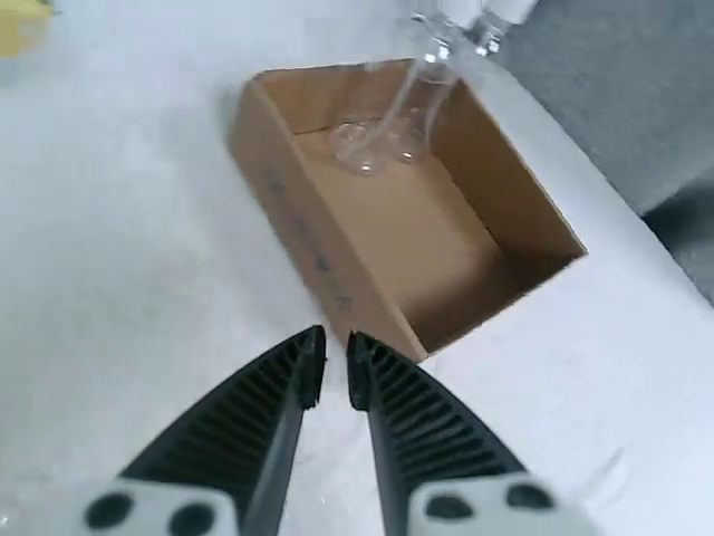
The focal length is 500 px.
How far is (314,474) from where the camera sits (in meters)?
0.23

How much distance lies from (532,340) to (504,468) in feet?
0.86

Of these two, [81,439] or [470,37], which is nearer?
[81,439]

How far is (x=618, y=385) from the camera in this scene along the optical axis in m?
0.35

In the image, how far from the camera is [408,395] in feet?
0.35

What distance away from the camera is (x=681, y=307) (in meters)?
0.45

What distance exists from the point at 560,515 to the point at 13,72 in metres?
0.30

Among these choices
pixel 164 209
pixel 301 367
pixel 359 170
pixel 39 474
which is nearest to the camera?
pixel 301 367

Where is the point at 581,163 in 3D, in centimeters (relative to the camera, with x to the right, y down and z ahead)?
(20.4, -9.9, 47.9)

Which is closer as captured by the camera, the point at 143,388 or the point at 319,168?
the point at 143,388

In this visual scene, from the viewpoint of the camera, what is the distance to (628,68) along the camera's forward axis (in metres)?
0.42

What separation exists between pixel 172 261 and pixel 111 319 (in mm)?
38

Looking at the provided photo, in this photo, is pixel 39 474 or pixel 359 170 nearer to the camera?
pixel 39 474

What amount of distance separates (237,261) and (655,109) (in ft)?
1.23

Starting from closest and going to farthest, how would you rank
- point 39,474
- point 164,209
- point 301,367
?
1. point 301,367
2. point 39,474
3. point 164,209

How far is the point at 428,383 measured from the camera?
11.0 cm

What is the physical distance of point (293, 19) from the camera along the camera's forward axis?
365mm

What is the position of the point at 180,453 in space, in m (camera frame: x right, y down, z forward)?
(-0.031, 0.031, 0.085)

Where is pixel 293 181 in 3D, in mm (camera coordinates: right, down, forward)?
(-35, -42, 242)

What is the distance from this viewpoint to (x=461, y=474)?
0.08 m

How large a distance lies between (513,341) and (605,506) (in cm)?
10.5

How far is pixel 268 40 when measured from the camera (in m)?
0.34

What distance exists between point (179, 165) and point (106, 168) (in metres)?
0.03
